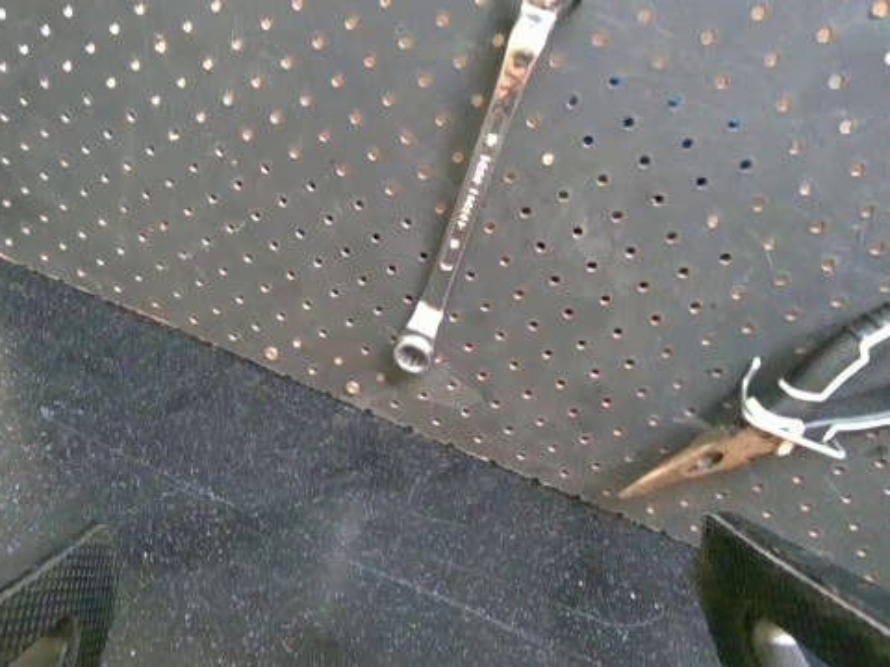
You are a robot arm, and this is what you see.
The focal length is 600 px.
How far must the end effector move forward until its tips are level with the pliers at 820,367? Write numbers in words.
Answer:
Six inches
The gripper must shift which way to line up with the wrench at 470,189, left or right?
Answer:
Right
How far in front of the end effector tip, along its axis, is the wrench at 470,189? Write numbers in words.
Answer:
Eight inches
